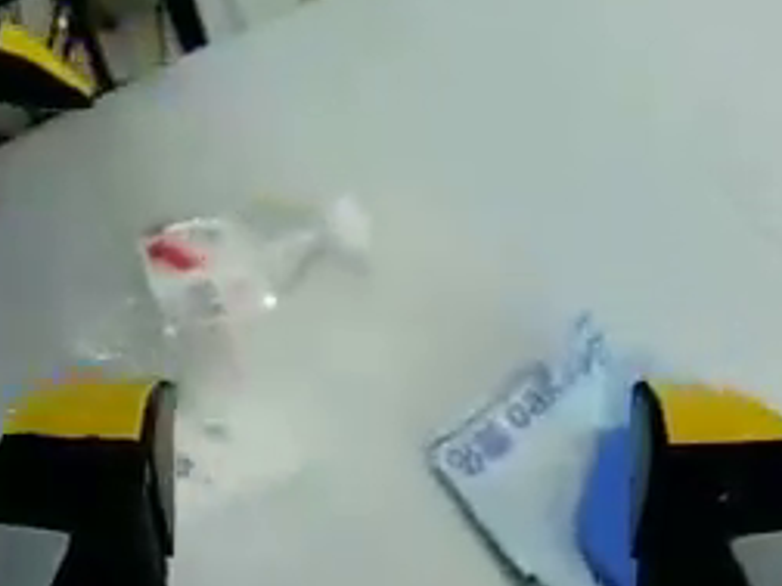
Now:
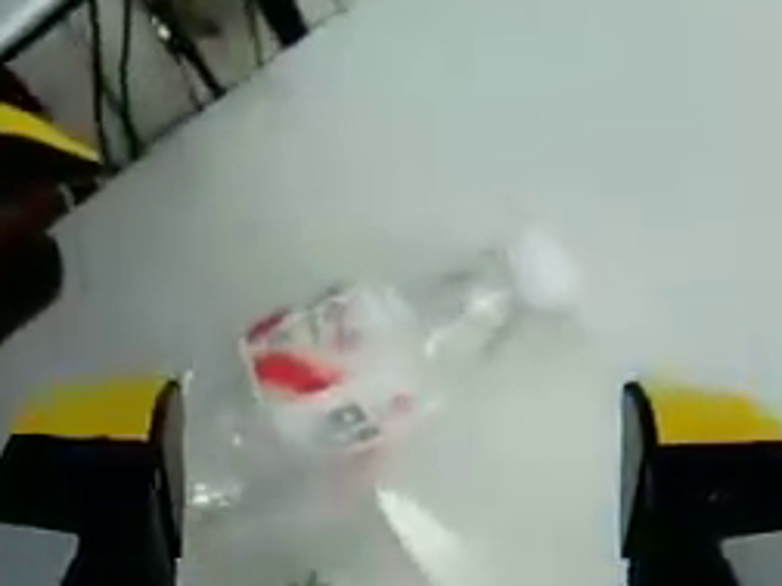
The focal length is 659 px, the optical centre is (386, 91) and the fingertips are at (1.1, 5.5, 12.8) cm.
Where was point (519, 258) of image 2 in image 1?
[332, 215]
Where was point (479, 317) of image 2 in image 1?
[299, 241]
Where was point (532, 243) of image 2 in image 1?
[342, 206]
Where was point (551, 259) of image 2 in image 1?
[354, 218]
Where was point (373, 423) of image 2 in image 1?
[222, 307]
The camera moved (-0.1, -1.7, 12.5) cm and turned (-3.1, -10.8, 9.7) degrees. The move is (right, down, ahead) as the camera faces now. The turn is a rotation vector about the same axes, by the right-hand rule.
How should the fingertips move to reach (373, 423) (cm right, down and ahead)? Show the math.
Match in image 1: (222, 307)
Lens distortion: too large to triangulate
Depth by eye ≈ 20.1 cm
Right of the camera ≈ -0.4 cm
Down from the camera ≈ 11.2 cm
Offset = (right, down, depth) − fingertips = (-0.4, 11.2, 20.1) − (1.1, 5.5, 12.8) = (-1.5, 5.7, 7.3) cm
Between the fingers? no
